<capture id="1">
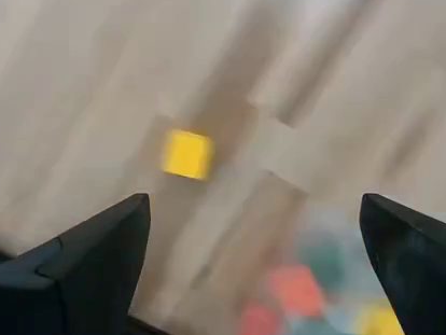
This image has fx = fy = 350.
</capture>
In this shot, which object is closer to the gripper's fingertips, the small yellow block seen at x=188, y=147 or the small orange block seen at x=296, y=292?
The small yellow block.

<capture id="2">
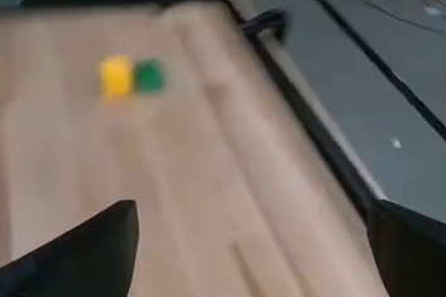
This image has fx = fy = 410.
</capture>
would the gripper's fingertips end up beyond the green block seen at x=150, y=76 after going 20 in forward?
Yes.

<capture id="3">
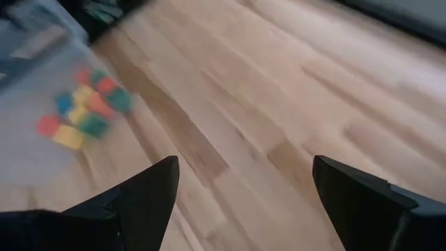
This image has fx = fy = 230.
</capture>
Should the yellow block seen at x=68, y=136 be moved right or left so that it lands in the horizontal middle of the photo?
Right.

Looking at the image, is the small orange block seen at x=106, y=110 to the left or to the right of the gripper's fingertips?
Left.

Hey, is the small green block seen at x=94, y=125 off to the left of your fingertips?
Yes.

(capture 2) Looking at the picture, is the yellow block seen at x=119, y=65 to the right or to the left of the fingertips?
Left.

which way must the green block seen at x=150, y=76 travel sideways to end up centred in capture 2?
Right.

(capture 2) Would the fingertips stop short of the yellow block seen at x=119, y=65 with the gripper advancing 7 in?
Yes.

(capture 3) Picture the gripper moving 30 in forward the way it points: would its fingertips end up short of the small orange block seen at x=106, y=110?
No.

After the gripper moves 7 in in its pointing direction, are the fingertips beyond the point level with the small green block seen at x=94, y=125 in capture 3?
No.

